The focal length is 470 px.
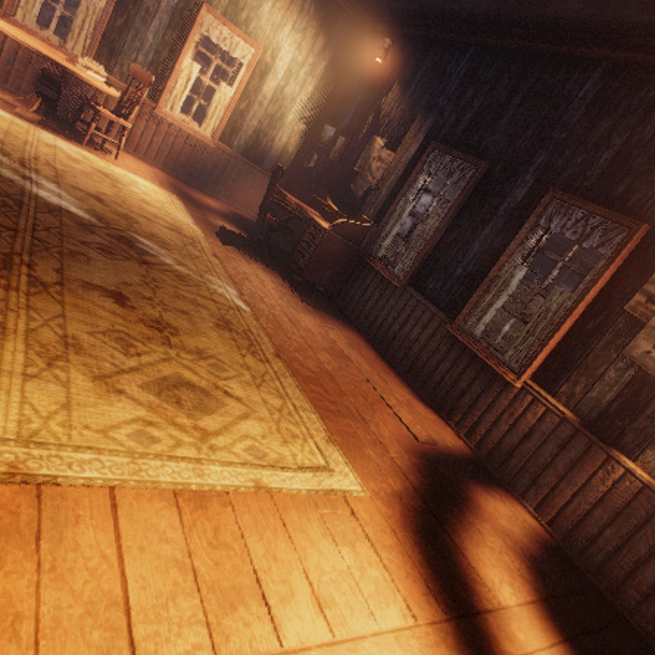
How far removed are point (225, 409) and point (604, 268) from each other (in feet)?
11.0

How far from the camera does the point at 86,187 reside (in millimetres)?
4700

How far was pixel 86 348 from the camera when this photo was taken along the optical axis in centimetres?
242

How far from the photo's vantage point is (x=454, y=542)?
278 centimetres

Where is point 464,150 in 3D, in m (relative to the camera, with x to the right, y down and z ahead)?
(1.67, -2.13, 5.71)

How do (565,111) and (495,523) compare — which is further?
(565,111)

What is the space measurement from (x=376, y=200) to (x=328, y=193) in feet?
3.57

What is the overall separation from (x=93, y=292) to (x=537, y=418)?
3.59m

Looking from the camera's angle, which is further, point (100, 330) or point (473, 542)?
point (473, 542)

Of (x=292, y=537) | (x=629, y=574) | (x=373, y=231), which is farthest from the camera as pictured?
(x=373, y=231)

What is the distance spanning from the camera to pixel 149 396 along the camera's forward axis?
2.35m

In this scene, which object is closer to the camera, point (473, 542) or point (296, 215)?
point (473, 542)

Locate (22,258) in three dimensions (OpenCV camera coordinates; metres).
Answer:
(-1.76, -0.39, 2.84)

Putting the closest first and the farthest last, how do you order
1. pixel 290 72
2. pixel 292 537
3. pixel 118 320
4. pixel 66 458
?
pixel 66 458
pixel 292 537
pixel 118 320
pixel 290 72

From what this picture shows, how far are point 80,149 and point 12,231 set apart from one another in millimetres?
3377

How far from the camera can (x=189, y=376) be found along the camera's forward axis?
272 centimetres

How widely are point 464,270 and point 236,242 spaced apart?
3.11 metres

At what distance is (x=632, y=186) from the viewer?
4047 mm

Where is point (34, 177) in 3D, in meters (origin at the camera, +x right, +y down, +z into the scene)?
(-2.46, -1.26, 4.16)

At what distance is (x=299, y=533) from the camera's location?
6.95 feet

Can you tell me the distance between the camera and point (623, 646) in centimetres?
278

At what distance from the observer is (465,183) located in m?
5.47

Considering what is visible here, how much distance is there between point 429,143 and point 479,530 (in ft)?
16.2
